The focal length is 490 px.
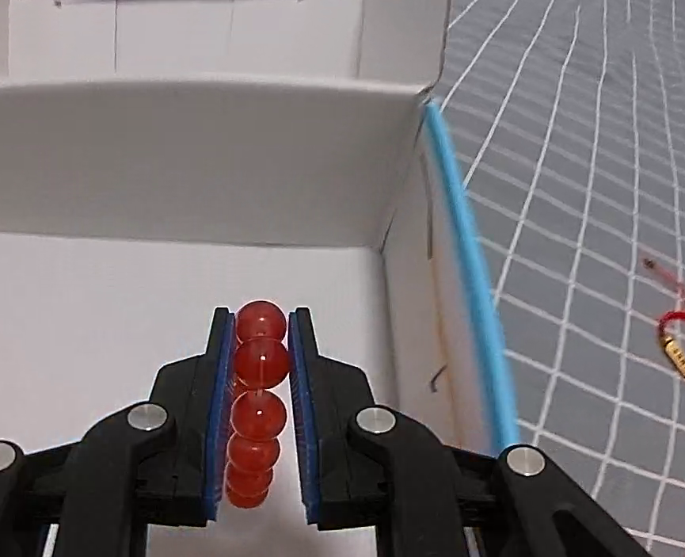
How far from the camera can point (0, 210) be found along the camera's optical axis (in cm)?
24.8

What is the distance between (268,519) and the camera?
0.213m

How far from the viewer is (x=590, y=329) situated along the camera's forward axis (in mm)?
292

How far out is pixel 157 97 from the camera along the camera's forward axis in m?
0.195

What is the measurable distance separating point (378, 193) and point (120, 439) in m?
0.209

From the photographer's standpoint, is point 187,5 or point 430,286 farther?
point 187,5

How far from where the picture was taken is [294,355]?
108 mm

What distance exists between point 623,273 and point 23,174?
0.407 m

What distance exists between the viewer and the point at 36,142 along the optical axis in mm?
207

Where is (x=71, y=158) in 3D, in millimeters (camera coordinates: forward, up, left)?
(219, 60, 140)

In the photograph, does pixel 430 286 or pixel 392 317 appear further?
pixel 392 317

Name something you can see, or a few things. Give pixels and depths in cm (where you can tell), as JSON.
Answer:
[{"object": "red bead bracelet", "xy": [258, 402]}, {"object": "grey checked cover", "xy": [650, 133], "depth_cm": 45.5}]

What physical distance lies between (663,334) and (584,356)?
0.079 m

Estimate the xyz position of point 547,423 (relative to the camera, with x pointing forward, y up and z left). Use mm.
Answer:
(254, -85, -118)

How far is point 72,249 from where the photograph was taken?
272mm

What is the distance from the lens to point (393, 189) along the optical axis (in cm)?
25.6

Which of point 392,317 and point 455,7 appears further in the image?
point 455,7

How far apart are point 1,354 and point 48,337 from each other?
3.2 centimetres
